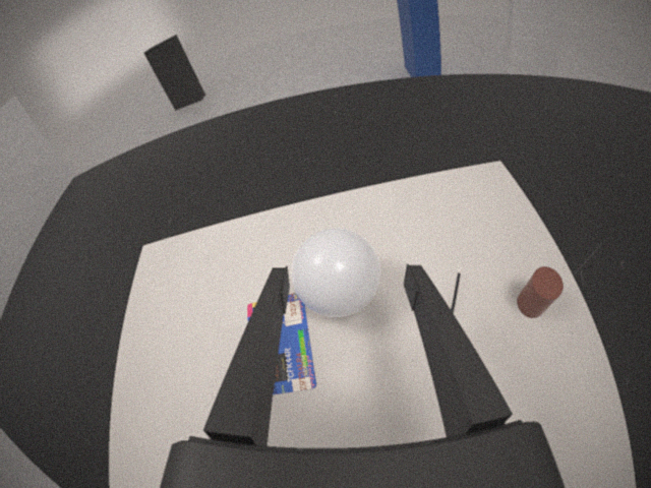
| distance to pixel (441,214) minus distance to pixel (535,277) | 9.5 centimeters |
| real distance pixel (535,277) to pixel (101,333) | 45.1 centimeters |
| est. distance the cylinder at (539,292) to the card at (293,350) | 19.2 centimeters |
| distance from camera to the cylinder at (539,292) | 16.9 centimeters |
| closer to camera (the card at (293,350) vs the ball at (336,272)) | the ball |
| pixel (101,333) vs pixel (26,218) nearer | pixel (101,333) |
| pixel (584,212) camera depth | 23.2 centimeters |
| additional distance pixel (555,9) beyond pixel (303,296) | 45.6 centimeters |
